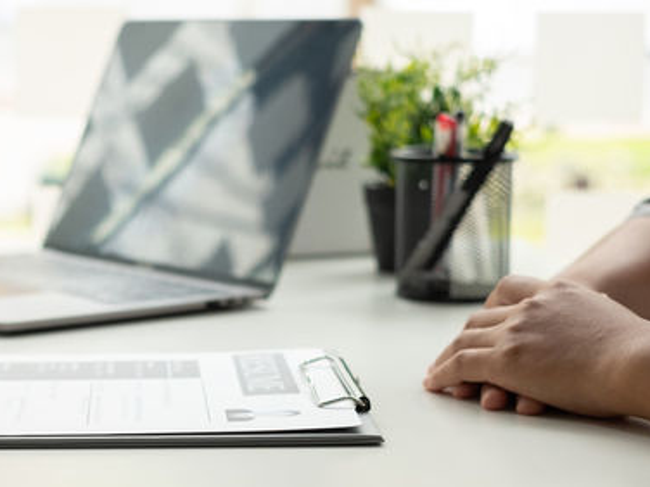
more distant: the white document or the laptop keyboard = the laptop keyboard
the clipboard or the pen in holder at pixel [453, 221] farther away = the pen in holder
